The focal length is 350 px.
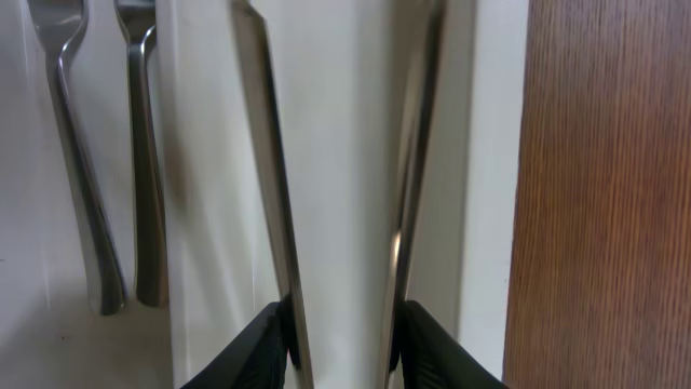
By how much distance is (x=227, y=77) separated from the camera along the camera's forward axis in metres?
0.15

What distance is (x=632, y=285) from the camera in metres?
0.16

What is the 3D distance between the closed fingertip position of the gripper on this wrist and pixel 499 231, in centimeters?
5.5

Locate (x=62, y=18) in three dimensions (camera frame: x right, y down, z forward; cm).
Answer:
(-12.8, -7.9, 15.6)

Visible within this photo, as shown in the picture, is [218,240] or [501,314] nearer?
[501,314]

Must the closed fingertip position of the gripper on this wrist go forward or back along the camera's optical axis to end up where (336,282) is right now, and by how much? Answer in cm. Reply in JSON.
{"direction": "forward", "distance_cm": 7.0}

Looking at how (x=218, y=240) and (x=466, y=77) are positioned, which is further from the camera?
(x=218, y=240)

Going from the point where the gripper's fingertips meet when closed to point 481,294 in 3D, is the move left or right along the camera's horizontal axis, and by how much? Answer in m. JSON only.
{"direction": "right", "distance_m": 0.044}

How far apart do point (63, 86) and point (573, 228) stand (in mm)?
244

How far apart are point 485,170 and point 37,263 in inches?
8.13

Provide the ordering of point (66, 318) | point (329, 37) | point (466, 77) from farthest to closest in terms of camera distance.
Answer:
point (66, 318) > point (329, 37) > point (466, 77)

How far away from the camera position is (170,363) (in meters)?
0.17

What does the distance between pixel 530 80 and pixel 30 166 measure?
234mm

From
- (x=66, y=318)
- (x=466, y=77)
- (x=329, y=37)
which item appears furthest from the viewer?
(x=66, y=318)

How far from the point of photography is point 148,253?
168 millimetres

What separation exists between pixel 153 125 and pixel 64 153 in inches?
1.81

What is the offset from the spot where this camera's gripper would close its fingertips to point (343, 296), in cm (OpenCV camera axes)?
(0.0, 1.4, 7.0)

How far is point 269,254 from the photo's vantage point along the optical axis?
0.17m

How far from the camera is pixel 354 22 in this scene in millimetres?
152

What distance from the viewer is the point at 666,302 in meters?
0.16

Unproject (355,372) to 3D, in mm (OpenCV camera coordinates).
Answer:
(4, 85, 167)

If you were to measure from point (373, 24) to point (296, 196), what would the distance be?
0.272 ft

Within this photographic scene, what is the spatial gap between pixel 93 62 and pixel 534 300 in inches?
9.18

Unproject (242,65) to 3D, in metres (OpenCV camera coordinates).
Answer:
(-0.046, -0.058, 0.156)

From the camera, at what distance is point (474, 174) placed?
108mm

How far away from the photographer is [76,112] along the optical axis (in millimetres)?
160
